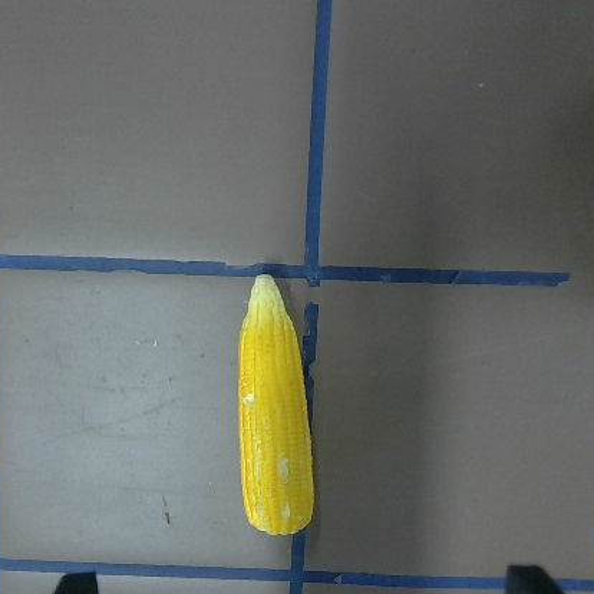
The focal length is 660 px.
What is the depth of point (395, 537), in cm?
51.6
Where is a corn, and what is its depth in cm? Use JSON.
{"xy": [277, 484], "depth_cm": 45.5}
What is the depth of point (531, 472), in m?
0.50
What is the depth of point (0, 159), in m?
0.47
